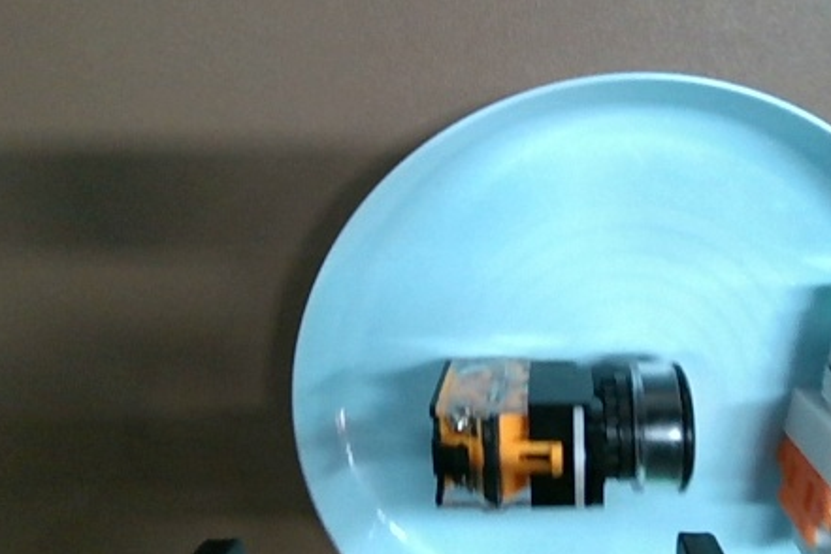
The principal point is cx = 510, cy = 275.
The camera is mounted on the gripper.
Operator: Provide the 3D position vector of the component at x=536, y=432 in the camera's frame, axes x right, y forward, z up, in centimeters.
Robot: (0.6, 18.2, -3.9)
